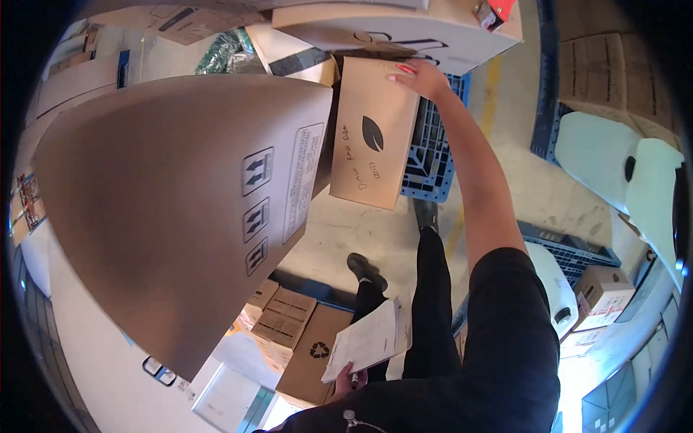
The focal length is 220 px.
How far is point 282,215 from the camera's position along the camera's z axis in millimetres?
319

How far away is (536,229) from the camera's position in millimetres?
783

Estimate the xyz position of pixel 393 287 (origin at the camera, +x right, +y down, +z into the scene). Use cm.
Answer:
(23.1, 37.3, 113.3)

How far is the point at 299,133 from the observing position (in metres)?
0.268

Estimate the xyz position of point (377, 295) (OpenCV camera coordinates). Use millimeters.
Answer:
(132, 381, 1046)

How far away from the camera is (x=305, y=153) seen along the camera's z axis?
1.015 feet

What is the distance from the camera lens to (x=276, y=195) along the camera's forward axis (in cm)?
27.8

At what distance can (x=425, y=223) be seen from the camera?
3.074 ft

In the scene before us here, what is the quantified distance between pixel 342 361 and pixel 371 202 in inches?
18.84

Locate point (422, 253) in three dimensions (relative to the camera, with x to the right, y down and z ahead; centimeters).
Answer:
(26.8, 13.4, 79.4)

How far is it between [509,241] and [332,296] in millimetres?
1255

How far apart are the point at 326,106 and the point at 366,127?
19.5 centimetres

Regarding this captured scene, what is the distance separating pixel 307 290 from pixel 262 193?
123.9cm

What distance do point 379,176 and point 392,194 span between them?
5.6 cm

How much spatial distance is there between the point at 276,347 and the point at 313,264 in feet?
1.851

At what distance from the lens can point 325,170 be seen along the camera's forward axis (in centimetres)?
66.9

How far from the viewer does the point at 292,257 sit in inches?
54.01

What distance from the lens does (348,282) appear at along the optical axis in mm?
1341

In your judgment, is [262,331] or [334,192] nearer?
[334,192]
